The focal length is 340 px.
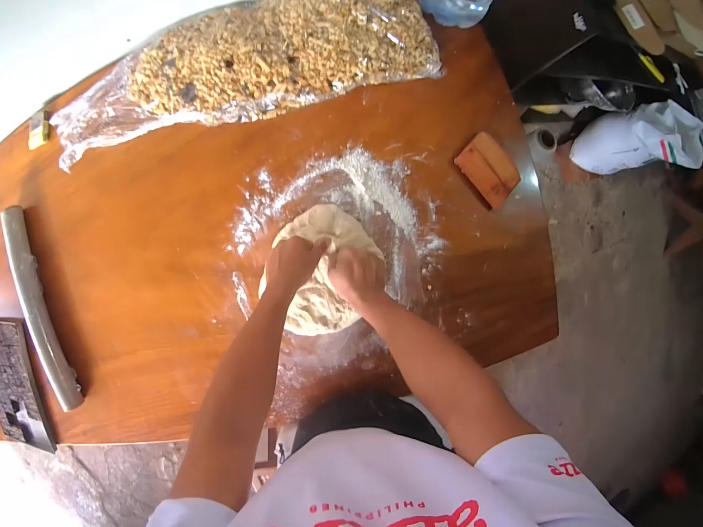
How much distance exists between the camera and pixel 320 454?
1.011 feet

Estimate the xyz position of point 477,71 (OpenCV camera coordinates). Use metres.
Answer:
(0.293, -0.429, 0.624)

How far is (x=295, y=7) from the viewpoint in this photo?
513mm

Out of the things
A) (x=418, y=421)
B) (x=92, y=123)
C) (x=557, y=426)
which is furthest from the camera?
(x=557, y=426)

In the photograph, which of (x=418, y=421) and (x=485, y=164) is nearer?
(x=418, y=421)

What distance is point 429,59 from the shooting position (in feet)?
1.89

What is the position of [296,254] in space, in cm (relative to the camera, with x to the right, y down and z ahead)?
(-8.5, -1.4, 51.3)

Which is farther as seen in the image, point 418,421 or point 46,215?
point 46,215

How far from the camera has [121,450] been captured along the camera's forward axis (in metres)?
1.38

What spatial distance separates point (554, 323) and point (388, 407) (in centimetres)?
46.5

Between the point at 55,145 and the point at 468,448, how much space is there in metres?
0.97

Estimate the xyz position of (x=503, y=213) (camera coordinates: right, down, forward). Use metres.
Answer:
(0.324, -0.107, 0.655)

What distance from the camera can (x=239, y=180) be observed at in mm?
593

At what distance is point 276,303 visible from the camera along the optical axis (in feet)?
1.52

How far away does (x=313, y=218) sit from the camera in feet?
1.92

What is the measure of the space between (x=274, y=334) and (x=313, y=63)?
0.49 m

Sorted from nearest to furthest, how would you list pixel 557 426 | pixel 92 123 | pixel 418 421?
pixel 418 421 < pixel 92 123 < pixel 557 426

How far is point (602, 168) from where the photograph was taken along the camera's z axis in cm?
141.7

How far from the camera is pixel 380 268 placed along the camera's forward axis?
568 mm

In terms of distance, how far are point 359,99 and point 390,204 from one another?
21.7 centimetres

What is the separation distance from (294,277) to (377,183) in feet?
0.82

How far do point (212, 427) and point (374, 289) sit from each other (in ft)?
1.12
